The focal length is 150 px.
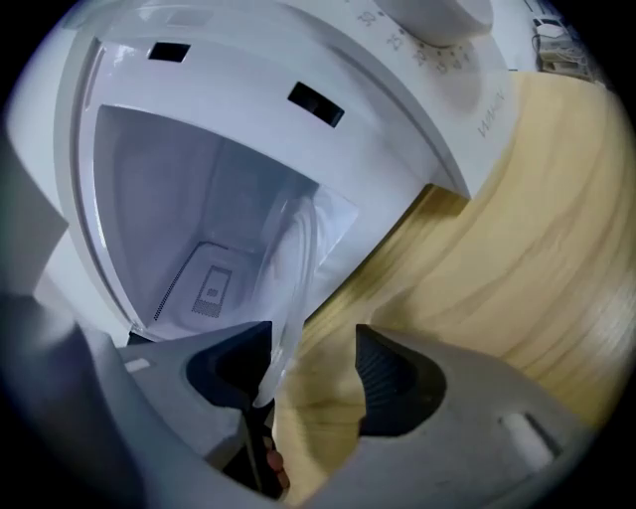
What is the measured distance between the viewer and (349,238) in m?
0.10

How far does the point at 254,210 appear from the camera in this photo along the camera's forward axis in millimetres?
334

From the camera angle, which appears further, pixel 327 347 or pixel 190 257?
pixel 190 257

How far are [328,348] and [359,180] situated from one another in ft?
0.52

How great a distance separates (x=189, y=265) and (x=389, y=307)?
1.233 feet

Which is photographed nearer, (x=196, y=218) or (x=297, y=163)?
(x=297, y=163)

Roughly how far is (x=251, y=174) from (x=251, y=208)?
8.1 cm

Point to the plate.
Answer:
(296, 249)

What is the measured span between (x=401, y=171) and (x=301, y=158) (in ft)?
0.19

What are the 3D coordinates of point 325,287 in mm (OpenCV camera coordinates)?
(8, 32, 134)

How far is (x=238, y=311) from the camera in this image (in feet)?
0.92

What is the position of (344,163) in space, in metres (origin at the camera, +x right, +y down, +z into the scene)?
(0.014, -0.045, 0.069)

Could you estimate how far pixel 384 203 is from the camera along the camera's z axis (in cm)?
8.7

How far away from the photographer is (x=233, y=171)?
0.26 meters

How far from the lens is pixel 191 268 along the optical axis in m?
0.27

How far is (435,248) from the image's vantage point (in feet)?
0.28

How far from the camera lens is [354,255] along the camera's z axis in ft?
0.37

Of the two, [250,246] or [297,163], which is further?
[250,246]
